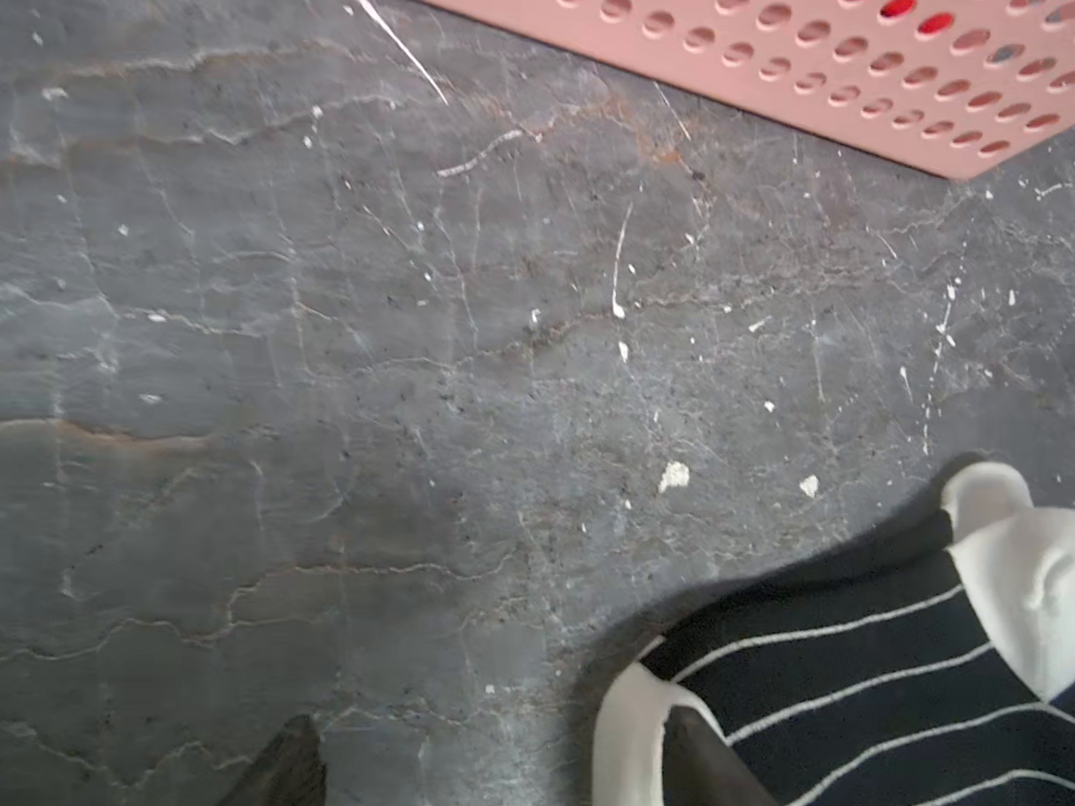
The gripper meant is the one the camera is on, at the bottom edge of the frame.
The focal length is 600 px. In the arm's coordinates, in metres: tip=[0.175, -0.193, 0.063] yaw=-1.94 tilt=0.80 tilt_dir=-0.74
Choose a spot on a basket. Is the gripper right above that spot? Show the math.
Basket: pixel (928, 35)
Spot straight below the gripper: (416, 698)
Error right in the image ≈ 0.141 m
Error up in the image ≈ 0.177 m
Image right, in the arm's axes = (cos(yaw), sin(yaw)) = (cos(-1.94), sin(-1.94)) = (-0.361, -0.933)
Image up, in the arm's axes = (-sin(yaw), cos(yaw)) = (0.933, -0.361)
Move = error right * image right + error up * image up = 0.141 * (-0.361, -0.933) + 0.177 * (0.933, -0.361) = (0.114, -0.195) m
Goal = tip + move = (0.175, -0.193) + (0.114, -0.195) = (0.289, -0.388) m
Length of the move = sqrt(0.114^2 + (-0.195)^2) = 0.226 m
Lined up (within 0.02 m)? 0.226 >= 0.02, so no
